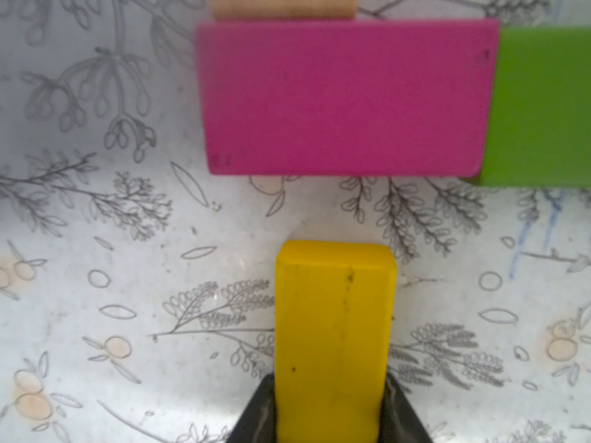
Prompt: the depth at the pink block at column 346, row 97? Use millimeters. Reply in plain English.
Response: The distance between the lens and the pink block at column 346, row 97 is 60 mm.

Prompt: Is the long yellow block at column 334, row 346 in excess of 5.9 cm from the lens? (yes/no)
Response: Yes

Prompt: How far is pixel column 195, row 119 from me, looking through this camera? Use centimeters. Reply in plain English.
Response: Measured from the camera, pixel column 195, row 119 is 8.2 cm away.

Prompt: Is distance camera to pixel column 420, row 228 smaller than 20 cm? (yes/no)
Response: Yes

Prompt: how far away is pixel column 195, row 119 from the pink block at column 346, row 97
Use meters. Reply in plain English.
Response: Straight-line distance, the pink block at column 346, row 97 to pixel column 195, row 119: 0.042 m.

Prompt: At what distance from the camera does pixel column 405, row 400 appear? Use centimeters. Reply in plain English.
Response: Relative to the camera, pixel column 405, row 400 sits at a depth of 7.8 cm.

